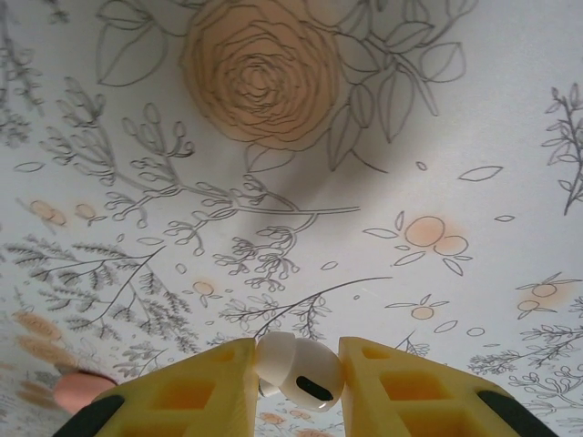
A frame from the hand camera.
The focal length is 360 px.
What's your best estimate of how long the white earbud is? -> about 2.2 cm
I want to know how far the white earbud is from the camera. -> about 8.1 cm
